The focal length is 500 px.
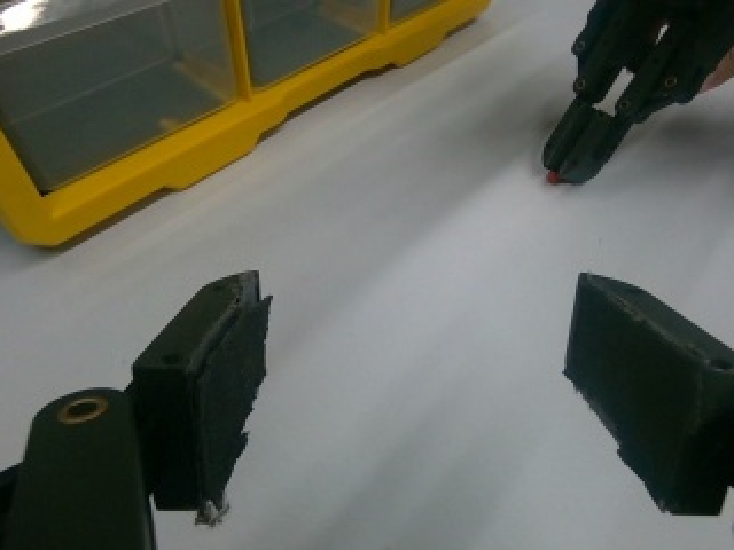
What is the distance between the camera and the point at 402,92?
13.65 inches

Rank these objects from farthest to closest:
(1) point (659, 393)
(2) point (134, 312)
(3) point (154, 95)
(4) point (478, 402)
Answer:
1. (3) point (154, 95)
2. (2) point (134, 312)
3. (4) point (478, 402)
4. (1) point (659, 393)

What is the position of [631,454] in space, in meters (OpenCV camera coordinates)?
(0.044, 0.030, 0.082)

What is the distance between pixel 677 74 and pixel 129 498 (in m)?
0.28

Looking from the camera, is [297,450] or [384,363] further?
[384,363]

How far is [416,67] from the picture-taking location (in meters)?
0.37

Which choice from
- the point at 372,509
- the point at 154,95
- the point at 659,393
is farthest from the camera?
the point at 154,95

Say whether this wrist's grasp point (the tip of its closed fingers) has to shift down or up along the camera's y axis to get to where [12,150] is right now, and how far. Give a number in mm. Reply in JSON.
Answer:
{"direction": "up", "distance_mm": 57}

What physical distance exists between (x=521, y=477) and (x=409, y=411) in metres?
0.05

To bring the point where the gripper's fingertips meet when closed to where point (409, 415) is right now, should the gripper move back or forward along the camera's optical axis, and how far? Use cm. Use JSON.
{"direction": "forward", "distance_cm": 8.5}

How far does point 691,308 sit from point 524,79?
0.21m

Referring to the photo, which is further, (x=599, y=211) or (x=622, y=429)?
(x=599, y=211)

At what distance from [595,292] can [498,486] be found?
11.8 centimetres

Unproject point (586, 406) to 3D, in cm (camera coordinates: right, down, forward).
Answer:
(9.1, 5.5, 20.4)

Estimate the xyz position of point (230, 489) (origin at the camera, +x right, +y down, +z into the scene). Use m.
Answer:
(-0.049, 0.077, 0.178)

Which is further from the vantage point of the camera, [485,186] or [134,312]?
[485,186]

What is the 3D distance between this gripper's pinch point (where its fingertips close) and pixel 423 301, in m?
0.12

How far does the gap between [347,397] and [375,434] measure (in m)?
0.02

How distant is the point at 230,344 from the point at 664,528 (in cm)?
17.8

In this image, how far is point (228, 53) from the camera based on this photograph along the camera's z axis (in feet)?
0.86

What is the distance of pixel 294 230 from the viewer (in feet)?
0.85

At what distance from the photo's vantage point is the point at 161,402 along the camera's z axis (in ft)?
0.23

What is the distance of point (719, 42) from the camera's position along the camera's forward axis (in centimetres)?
22.3

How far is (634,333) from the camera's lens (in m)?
0.08

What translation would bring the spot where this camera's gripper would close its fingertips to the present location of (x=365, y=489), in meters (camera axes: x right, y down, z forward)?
(-0.012, 0.070, 0.067)

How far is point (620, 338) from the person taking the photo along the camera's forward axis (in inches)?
3.33

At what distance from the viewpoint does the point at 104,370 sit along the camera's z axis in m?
0.20
